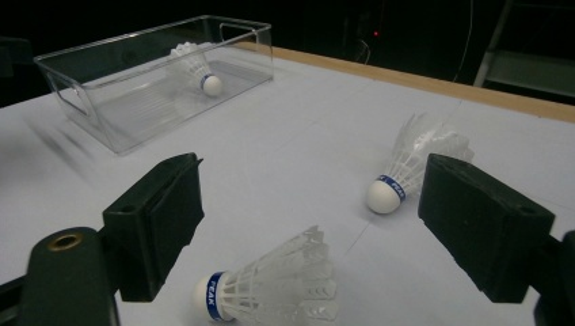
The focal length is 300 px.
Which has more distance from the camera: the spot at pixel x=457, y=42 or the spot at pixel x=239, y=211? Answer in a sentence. The spot at pixel x=457, y=42 sits farther back.
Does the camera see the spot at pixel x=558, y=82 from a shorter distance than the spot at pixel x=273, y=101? No
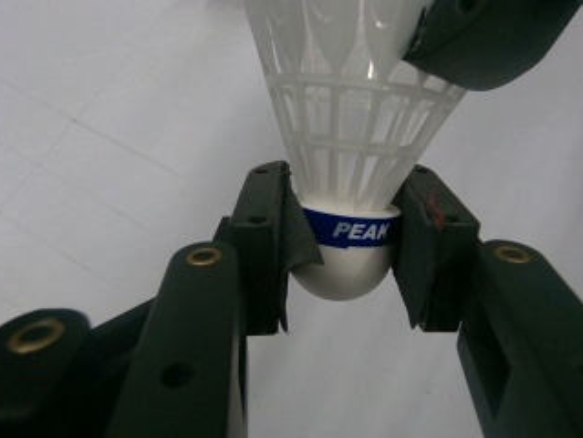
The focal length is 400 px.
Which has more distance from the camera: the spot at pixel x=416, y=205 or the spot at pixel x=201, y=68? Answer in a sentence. The spot at pixel x=201, y=68 sits farther back.
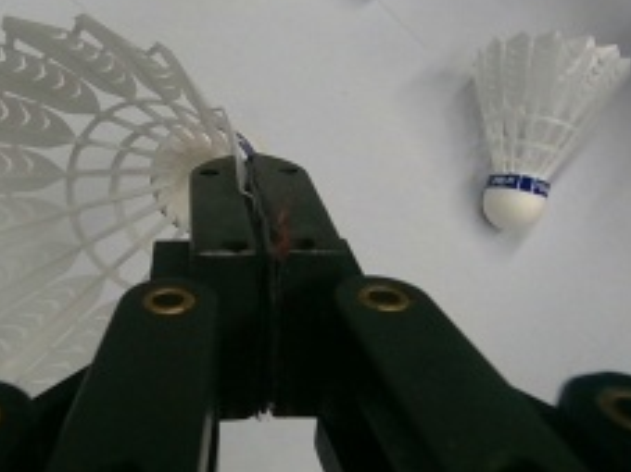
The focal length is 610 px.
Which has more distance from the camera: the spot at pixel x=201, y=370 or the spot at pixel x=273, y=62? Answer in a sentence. The spot at pixel x=273, y=62 sits farther back.
